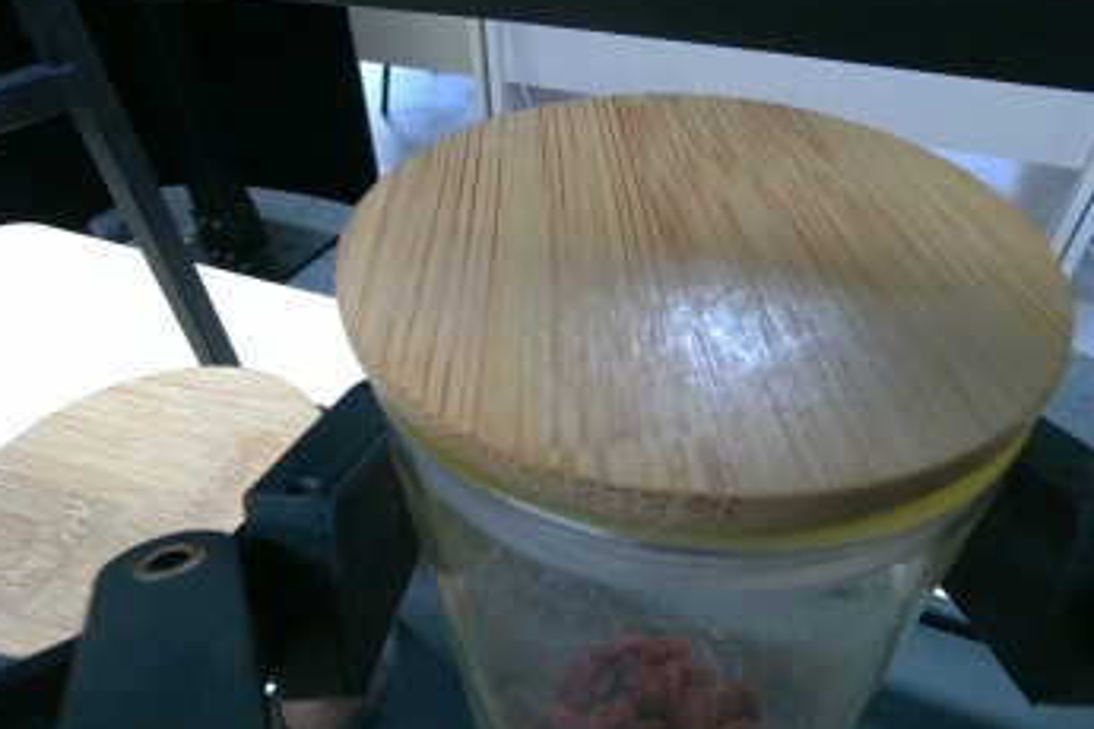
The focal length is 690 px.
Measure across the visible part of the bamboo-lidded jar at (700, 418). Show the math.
Physical size ≈ 4.0 cm
Edge pixels: (394, 418), (1032, 418)
Size in the image = 1032 - 394 = 638 px
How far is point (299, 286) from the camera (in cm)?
141.3
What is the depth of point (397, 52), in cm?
154.3
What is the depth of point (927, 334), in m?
0.05
